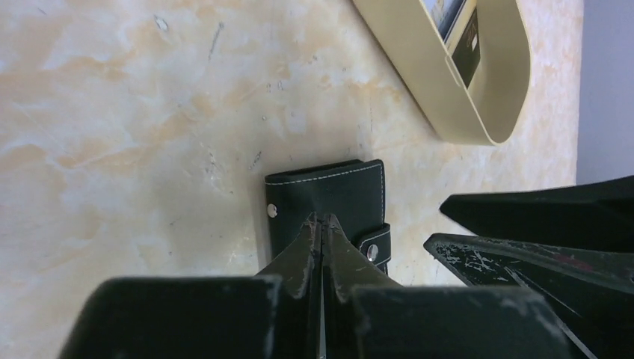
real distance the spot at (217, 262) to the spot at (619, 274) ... 156 millimetres
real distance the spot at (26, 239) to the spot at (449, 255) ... 165 millimetres
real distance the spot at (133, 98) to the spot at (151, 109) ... 7 millimetres
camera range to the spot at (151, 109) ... 128 millimetres
